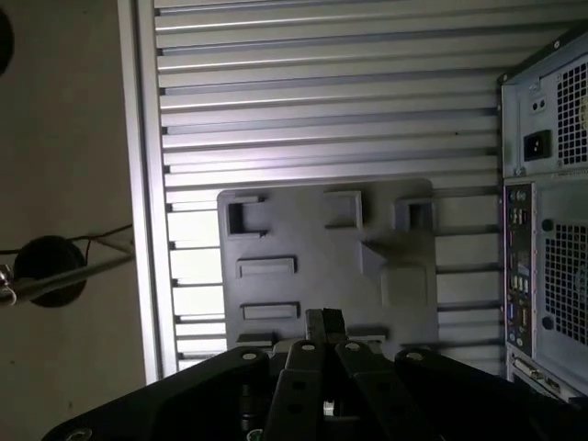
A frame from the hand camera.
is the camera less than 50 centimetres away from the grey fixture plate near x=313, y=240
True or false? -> true
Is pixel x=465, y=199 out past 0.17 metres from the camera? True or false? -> true
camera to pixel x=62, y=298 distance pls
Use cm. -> 117.8 centimetres
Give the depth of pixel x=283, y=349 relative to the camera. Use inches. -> 5.0 inches
